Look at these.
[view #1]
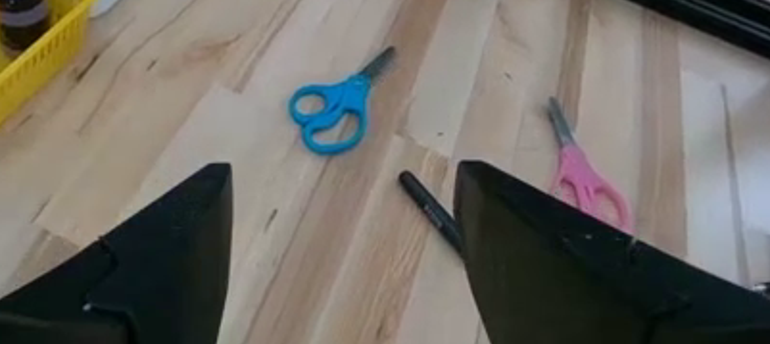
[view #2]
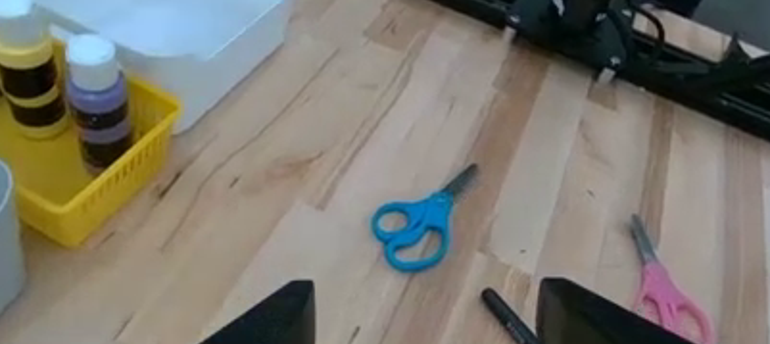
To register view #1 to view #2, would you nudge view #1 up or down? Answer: down
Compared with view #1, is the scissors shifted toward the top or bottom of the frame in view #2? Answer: bottom
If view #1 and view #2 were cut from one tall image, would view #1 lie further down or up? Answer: down
